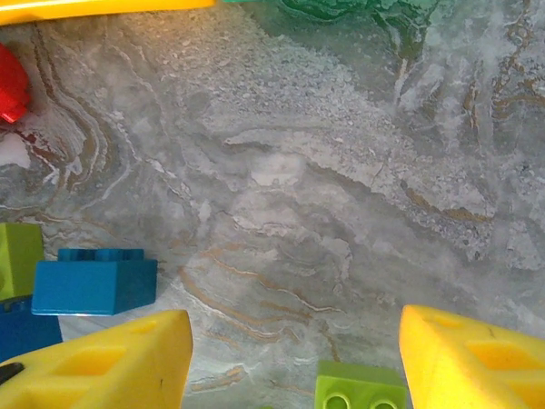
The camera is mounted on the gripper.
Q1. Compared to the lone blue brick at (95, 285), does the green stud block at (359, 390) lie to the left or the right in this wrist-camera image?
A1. Right

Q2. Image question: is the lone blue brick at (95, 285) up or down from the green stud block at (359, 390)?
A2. Up

